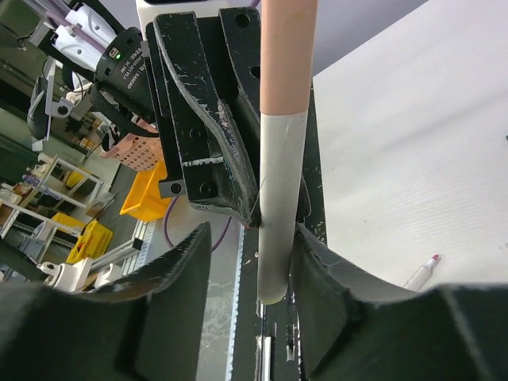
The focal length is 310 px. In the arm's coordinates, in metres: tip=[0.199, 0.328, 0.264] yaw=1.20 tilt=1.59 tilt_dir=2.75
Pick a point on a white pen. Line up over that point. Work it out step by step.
White pen: at (422, 275)
Going straight down, the gripper lands at: (250, 226)
Gap right in the picture ≈ 0.022 m
Gap up in the picture ≈ 0.058 m, after correcting for the viewing angle (in raw pixels, the point is below the landing spot)
Picture right, in the arm's axes = (cos(yaw), sin(yaw)) = (cos(1.20), sin(1.20)) = (0.362, 0.932)
Picture up, in the arm's axes = (-sin(yaw), cos(yaw)) = (-0.932, 0.362)
Move = gap right × picture right + gap up × picture up = 0.022 × (0.362, 0.932) + 0.058 × (-0.932, 0.362) = (-0.046, 0.042) m
Goal = tip + move = (0.199, 0.328) + (-0.046, 0.042) = (0.153, 0.370) m
Length of the move = √((-0.046)² + 0.042²) = 0.062 m
Lined up before the move (within 0.02 m)? 0.062 ≥ 0.02, so no
